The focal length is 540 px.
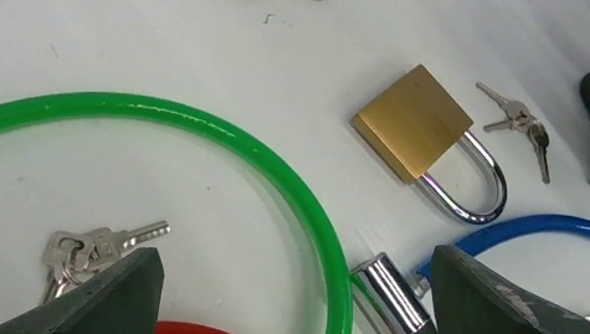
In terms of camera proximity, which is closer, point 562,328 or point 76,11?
point 562,328

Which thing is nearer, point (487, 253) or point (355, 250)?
point (355, 250)

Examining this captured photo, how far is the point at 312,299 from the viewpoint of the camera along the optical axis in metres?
0.259

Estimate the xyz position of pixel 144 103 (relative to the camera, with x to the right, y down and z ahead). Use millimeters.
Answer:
(-73, -31, 264)

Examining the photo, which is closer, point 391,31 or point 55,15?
point 55,15

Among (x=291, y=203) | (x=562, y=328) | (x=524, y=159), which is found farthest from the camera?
(x=524, y=159)

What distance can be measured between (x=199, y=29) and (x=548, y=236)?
0.245m

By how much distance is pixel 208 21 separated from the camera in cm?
31.1

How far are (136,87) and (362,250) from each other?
0.471 ft

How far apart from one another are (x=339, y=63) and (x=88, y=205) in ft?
0.558

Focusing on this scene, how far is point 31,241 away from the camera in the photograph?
22.7 centimetres

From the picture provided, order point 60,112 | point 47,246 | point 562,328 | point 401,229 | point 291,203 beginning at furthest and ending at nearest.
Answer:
1. point 401,229
2. point 291,203
3. point 60,112
4. point 47,246
5. point 562,328

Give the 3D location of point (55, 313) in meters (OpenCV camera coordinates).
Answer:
(-0.044, 0.027, 0.097)

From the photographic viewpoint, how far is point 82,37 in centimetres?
27.9

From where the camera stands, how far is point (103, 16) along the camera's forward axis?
0.289 meters

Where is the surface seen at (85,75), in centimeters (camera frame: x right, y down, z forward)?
(-10.4, -4.5, 27.0)

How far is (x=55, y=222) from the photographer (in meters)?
0.234

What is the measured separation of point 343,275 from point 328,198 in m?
0.050

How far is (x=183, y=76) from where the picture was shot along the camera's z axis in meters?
0.289

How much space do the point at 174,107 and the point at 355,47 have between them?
131mm

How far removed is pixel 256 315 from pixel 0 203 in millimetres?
122

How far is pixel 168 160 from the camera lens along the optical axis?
26.5 cm

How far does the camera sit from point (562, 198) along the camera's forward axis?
349mm
